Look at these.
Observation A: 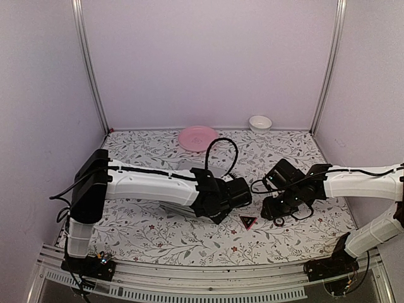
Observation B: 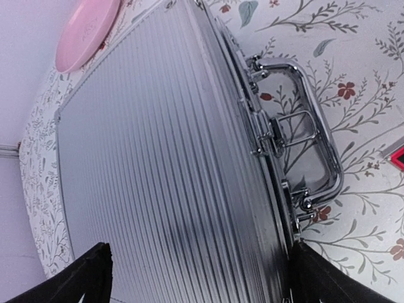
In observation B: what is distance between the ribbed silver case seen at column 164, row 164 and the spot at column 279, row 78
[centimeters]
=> roughly 10.9 cm
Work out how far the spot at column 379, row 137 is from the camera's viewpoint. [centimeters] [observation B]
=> Maybe 11.2 cm.
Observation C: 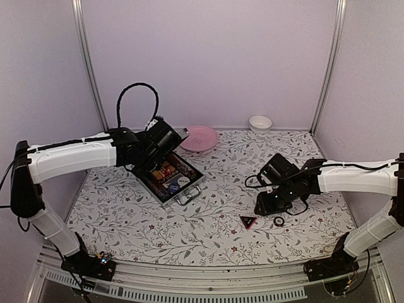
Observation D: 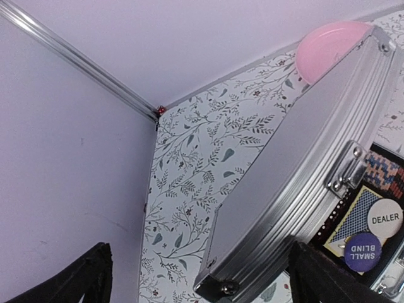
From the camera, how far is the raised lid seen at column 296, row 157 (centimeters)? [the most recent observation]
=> Close to 10.3 cm.
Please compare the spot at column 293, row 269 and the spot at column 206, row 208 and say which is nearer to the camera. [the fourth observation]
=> The spot at column 293, row 269, it seems.
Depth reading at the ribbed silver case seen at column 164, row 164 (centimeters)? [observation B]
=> I'd say 11.3 cm.
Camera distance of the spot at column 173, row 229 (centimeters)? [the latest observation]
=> 40.2 cm from the camera.
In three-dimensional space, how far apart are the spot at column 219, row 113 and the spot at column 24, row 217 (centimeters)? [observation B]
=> It's about 69.8 cm.
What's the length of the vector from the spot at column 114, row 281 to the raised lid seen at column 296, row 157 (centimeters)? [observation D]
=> Somewhere around 48.4 cm.
